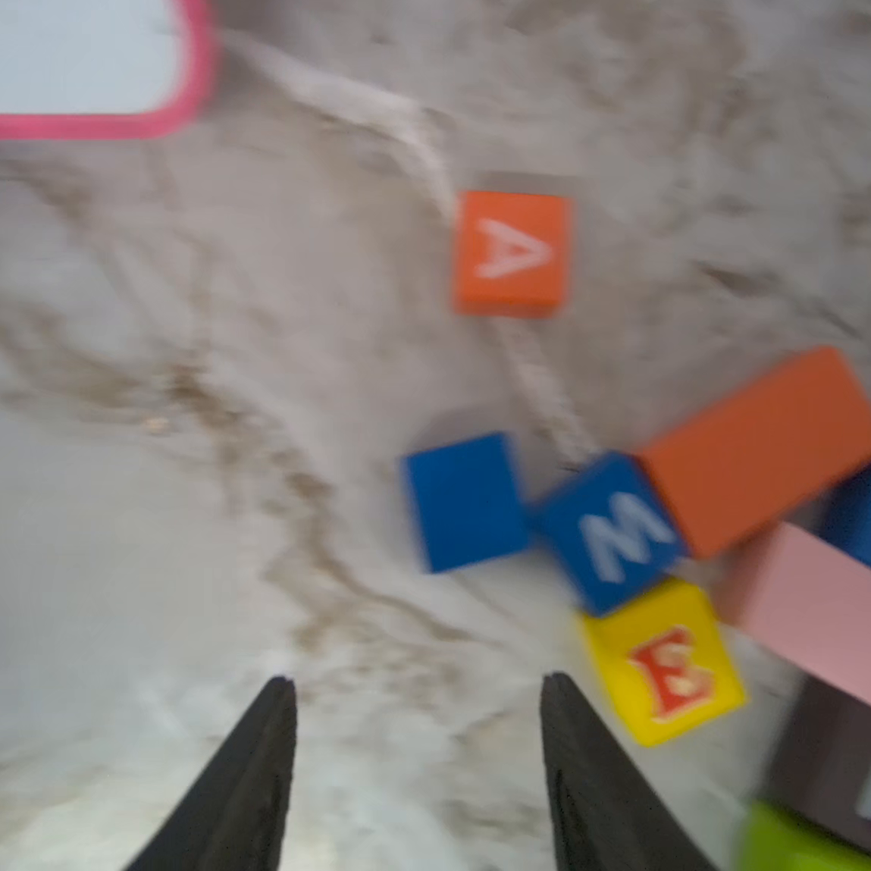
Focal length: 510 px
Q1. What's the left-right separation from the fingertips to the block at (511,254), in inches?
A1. 1 to the right

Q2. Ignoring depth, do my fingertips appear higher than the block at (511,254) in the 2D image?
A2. no

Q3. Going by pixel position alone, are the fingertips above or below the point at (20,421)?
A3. below

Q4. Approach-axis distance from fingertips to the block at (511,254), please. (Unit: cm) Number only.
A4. 8

